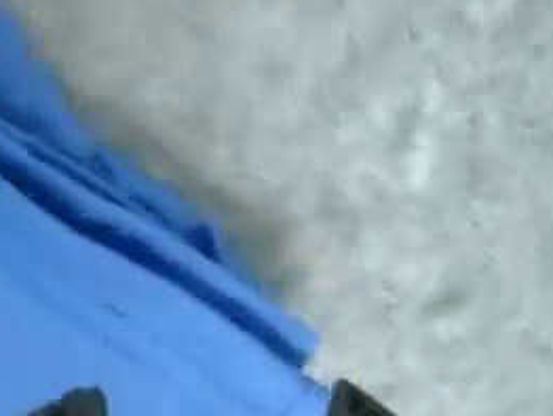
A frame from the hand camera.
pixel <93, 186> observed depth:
7.0 in
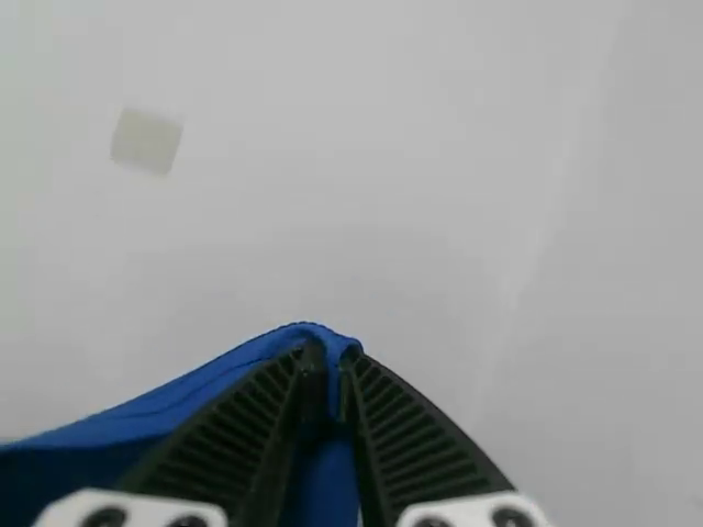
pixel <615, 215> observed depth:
23.4 in
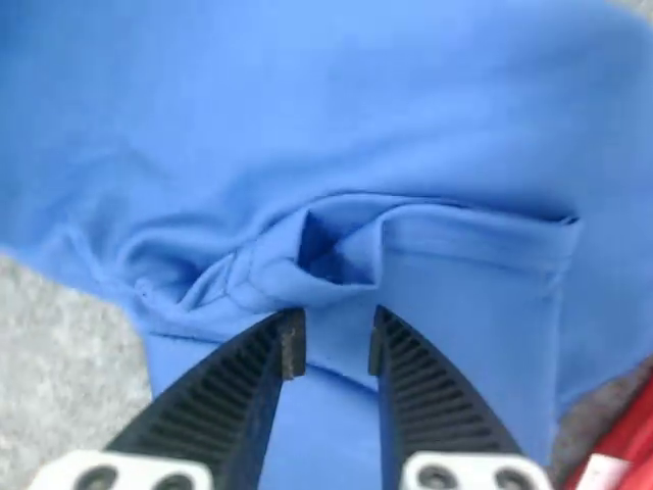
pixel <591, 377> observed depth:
5.8 in
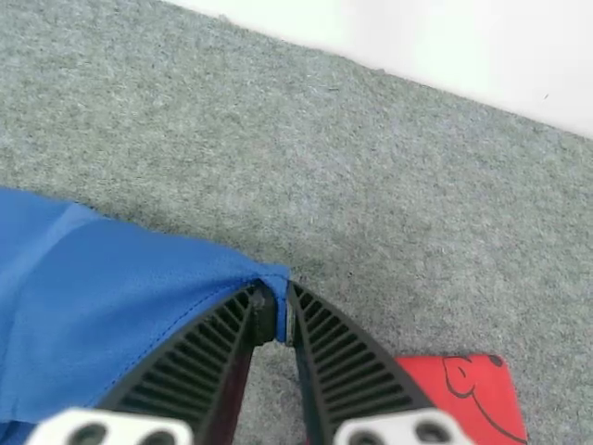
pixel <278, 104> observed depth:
12.8 in
